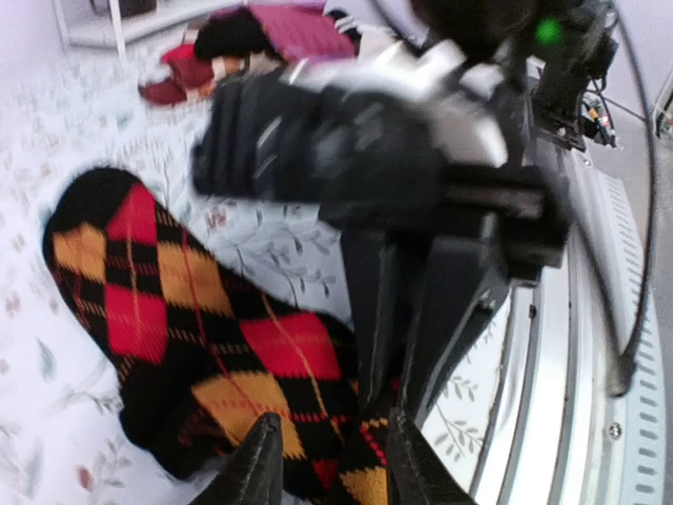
what is distance of pixel (x=441, y=383) to the camera
Use centimetres. Digits only.
13.0
What is the depth value of pixel (x=502, y=322)? Use centimetres. Digits only.
18.4
I need to know: is pixel (x=241, y=488) over 7.8 centimeters from the camera? Yes or no?
No
Is pixel (x=582, y=359) at less than 8 centimeters from the camera? Yes or no?
No
What's the camera's distance to pixel (x=178, y=162)? Use centimetres. Digits only.
25.2
Which sits closer to the camera, pixel (x=535, y=390) or pixel (x=175, y=174), in this frame?
pixel (x=535, y=390)
